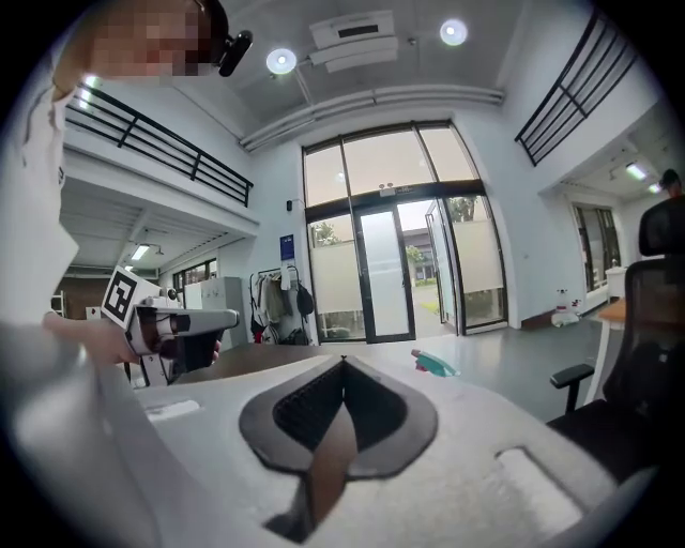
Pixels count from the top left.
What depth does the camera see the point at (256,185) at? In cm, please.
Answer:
308.6 cm
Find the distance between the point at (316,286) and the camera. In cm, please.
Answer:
300.3 cm
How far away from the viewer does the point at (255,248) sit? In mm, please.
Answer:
3001 mm
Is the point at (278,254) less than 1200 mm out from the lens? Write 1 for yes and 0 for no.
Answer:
0
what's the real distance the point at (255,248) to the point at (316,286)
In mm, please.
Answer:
1471 mm
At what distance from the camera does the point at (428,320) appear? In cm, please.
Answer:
291.3 cm
